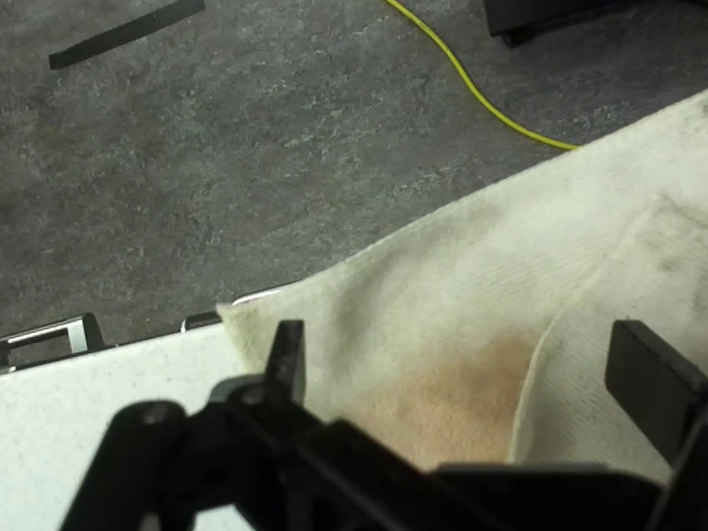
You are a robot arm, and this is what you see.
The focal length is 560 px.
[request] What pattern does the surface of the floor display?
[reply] Mottled and speckled
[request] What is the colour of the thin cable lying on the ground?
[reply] The cable is yellow.
[request] How far is the point at (373, 291) to the point at (353, 163) (millimetres)? Number only.
[reply] 993
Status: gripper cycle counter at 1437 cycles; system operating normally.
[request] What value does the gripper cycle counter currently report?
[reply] The gripper cycle counter reports 1437 cycles.
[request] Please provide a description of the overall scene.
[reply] The view looks down past dark gripper parts onto a pale work surface, over which a stained piece of fabric is draped. Beyond the edge of the surface, the floor is visible with a thin cable and a dark strip lying on it.
[request] Need the farther of the point at (443, 421) and the point at (353, 163) from the camera.
[reply] point at (353, 163)
[request] I'm trying to tell which is farther from the camera, the point at (103, 66) or the point at (362, 159).
[reply] point at (103, 66)
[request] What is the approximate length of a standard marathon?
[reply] About 42.2 kilometres
[request] How far is the towel near (451, 296) to the point at (627, 206) (millimetres)? Number only.
[reply] 68
